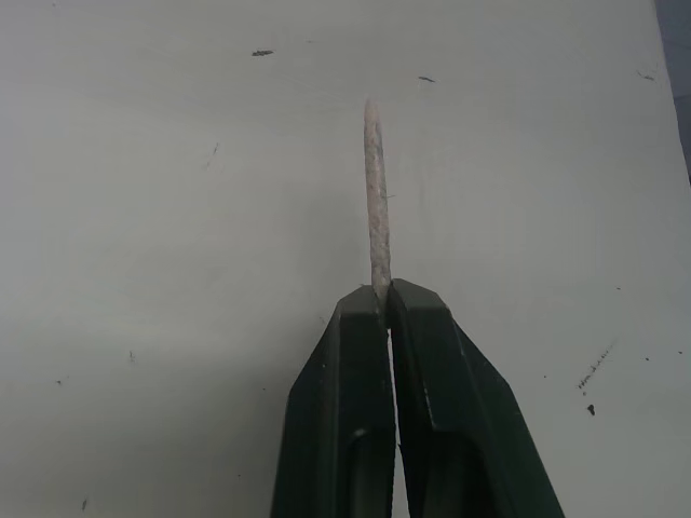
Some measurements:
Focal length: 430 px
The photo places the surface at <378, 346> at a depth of 0.069m.
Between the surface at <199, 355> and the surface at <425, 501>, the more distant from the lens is the surface at <199, 355>.
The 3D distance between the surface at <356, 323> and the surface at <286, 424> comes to 0.021m.
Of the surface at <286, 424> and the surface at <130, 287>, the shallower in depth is the surface at <286, 424>.
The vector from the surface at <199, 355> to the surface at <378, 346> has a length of 0.065m.
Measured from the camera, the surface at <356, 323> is 0.075m away.
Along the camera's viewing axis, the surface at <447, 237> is 0.135m out.
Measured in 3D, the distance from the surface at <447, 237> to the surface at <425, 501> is 0.086m.
